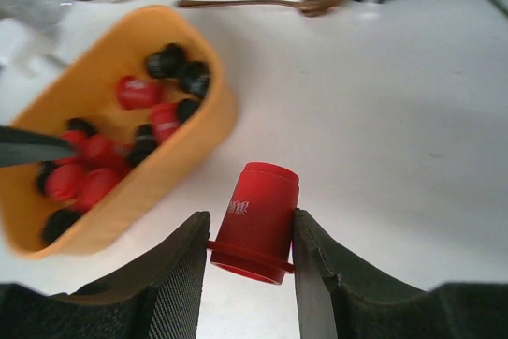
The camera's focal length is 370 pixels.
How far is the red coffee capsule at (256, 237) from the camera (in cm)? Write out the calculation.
Physical size ≈ 4.5 cm
Opposite edges: (244, 275), (280, 167)
Size in the image = √((280 - 244)² + (275 - 167)²) = 114 px
Distance from the camera = focal length · physical size / size in the image = 370 · 4.5 / 114 = 14.6 cm
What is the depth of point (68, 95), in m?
0.377
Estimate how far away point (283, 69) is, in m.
0.348
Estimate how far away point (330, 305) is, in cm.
6.8
